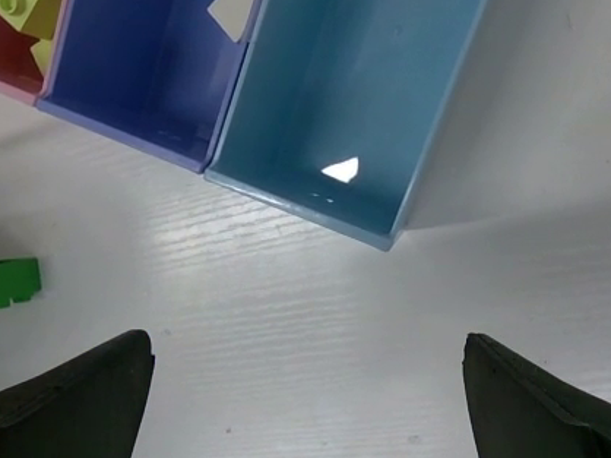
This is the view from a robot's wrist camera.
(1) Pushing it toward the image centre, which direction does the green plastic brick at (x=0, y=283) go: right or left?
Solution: right
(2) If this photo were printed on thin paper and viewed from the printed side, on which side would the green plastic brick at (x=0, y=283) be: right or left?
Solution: left
